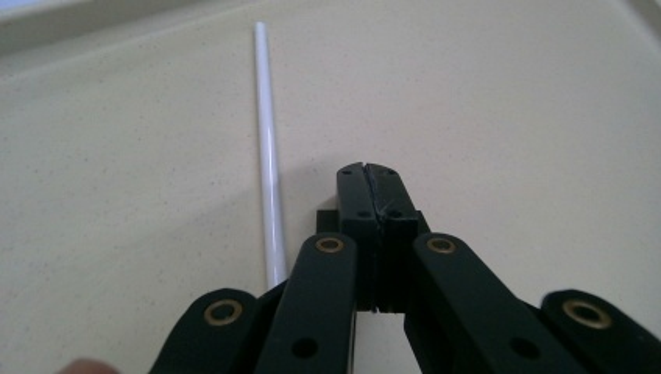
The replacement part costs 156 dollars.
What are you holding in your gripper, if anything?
Nothing, as far as I can see.
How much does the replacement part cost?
The replacement part costs 156 dollars.
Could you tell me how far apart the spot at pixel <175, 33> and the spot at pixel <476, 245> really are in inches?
Close to 5.1 inches.
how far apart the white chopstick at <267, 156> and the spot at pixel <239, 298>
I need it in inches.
That's roughly 2.3 inches.
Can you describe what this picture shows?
A black gripper is above a pale, lightly speckled surface with a thin white stick lying on it, and a bit of what looks like a fingertip shows at the bottom left edge.
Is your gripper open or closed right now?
My gripper is closed.
